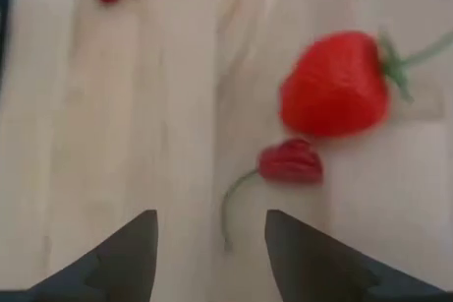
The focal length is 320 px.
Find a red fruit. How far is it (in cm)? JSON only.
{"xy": [333, 89], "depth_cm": 11.4}
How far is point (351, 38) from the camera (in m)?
0.112
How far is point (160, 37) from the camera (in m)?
0.177
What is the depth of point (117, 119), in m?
0.177
